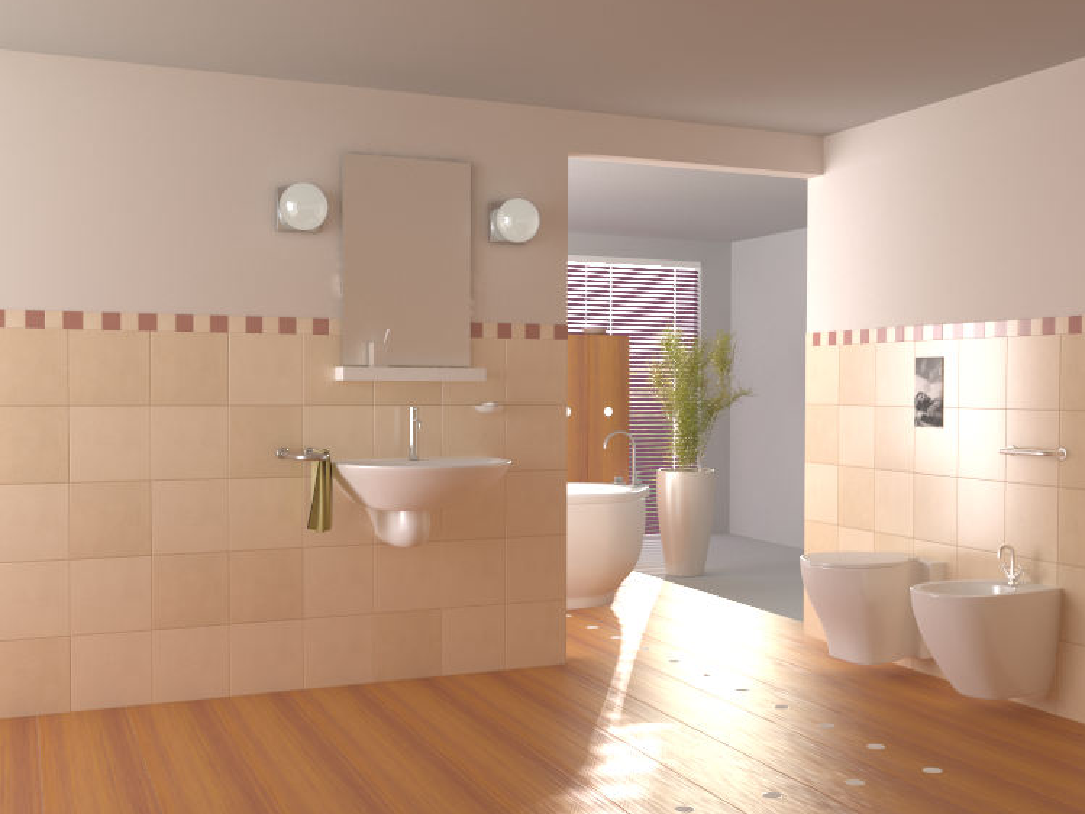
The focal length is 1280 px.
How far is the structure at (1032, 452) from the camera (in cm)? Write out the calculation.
Endpoints: (998, 450), (1067, 454)
Real size ≈ 24.4 cm
Size in the image = √((1067 − 998)² + (454 − 450)²) = 69 px
Depth = focal length × real size ÷ size in the image = 1280 × 24.4 ÷ 69 = 452.6 cm
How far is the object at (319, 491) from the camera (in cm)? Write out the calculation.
Endpoints: (328, 452), (317, 531)
Real size ≈ 29.3 cm
Size in the image = √((328 − 317)² + (531 − 452)²) = 80 px
Depth = focal length × real size ÷ size in the image = 1280 × 29.3 ÷ 80 = 468.8 cm
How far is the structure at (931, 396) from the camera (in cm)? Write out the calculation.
Endpoints: (929, 357), (928, 426)
Real size ≈ 27.7 cm
Size in the image = √((929 − 928)² + (426 − 357)²) = 69 px
Depth = focal length × real size ÷ size in the image = 1280 × 27.7 ÷ 69 = 513.9 cm
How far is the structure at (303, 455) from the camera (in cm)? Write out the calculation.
Endpoints: (275, 454), (329, 454)
Real size ≈ 19.3 cm
Size in the image = 329 − 275 = 54 px
Depth = focal length × real size ÷ size in the image = 1280 × 19.3 ÷ 54 = 457.5 cm
